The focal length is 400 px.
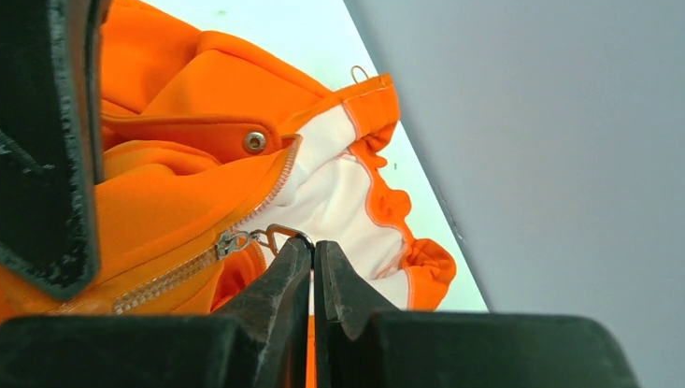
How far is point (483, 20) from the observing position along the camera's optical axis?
0.582m

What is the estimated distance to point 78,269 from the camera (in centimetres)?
10.9

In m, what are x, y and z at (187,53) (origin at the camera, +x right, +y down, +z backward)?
(-0.158, -0.142, -0.401)

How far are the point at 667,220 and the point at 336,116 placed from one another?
0.429 m

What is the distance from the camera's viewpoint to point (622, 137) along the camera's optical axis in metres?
0.521

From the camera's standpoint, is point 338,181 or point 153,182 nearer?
point 153,182

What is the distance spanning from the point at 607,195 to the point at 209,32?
0.533 metres

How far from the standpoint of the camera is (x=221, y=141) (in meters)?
0.261

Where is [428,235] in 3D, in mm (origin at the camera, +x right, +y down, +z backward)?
(133, 64, -636)

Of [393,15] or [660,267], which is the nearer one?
[660,267]

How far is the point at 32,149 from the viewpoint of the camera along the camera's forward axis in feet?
0.316

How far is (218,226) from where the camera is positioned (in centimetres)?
14.6

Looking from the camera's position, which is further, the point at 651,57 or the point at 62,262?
the point at 651,57

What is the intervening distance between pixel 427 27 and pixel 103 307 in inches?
24.76

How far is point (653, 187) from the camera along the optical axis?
1.694 ft

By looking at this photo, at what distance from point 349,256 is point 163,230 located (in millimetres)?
363

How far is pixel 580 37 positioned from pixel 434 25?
0.201m

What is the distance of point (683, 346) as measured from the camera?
54.5 cm

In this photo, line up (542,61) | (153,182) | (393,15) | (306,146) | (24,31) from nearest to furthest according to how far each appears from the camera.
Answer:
(24,31) → (153,182) → (306,146) → (542,61) → (393,15)

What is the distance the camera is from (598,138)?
537mm

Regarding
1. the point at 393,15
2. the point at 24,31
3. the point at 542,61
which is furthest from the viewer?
the point at 393,15

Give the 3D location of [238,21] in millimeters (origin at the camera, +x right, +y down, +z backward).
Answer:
(-129, -212, -491)

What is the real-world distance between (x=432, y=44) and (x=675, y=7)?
0.286 m
